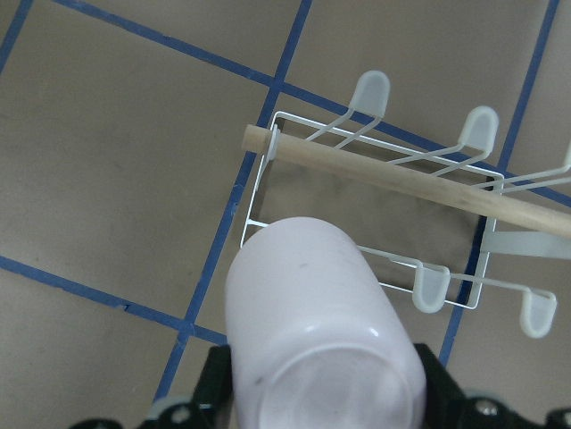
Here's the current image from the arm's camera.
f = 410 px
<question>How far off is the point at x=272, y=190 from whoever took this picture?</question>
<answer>Around 15.1 inches.</answer>
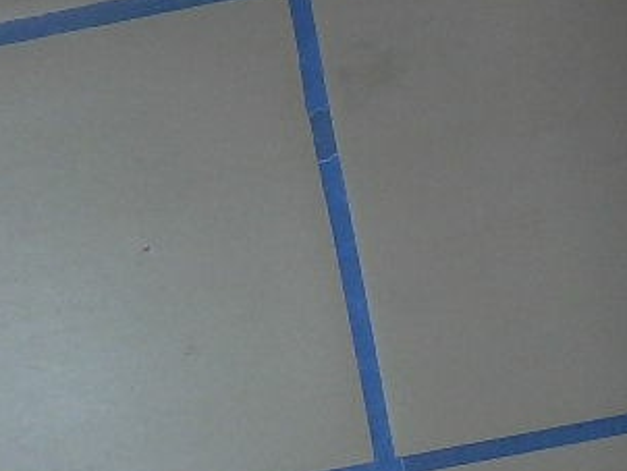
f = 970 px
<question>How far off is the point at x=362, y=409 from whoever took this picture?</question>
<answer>Around 18.5 inches.</answer>
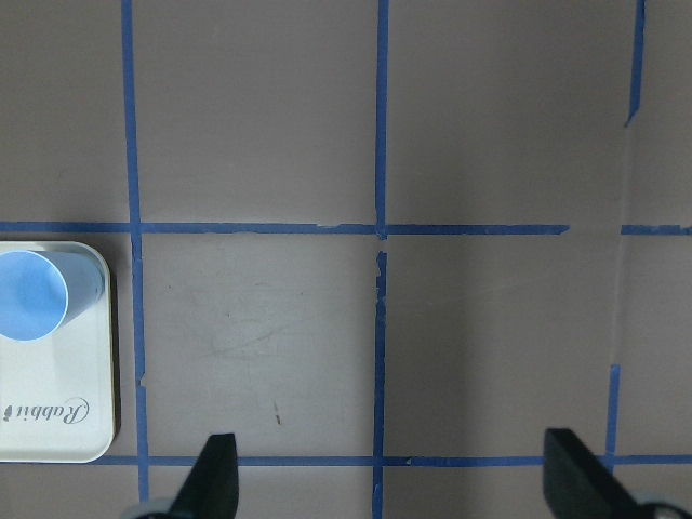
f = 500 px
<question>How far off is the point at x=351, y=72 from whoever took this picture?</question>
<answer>Around 18.9 inches.</answer>
